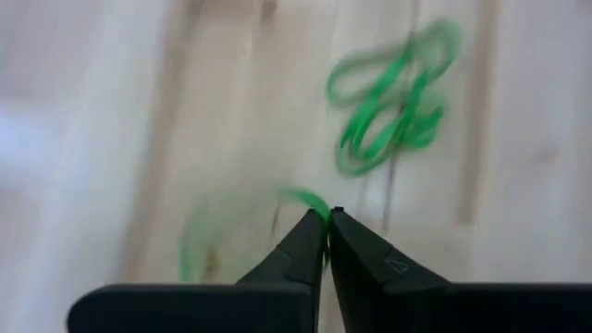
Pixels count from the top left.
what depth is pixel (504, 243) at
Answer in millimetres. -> 146 mm.
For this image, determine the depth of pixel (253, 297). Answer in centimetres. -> 3.5 cm.
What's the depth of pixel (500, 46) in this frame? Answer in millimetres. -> 161 mm.
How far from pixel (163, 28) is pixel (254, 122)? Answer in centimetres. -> 7.5 cm.
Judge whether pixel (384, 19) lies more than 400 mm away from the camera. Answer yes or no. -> No.
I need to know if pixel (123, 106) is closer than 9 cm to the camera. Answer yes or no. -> No.
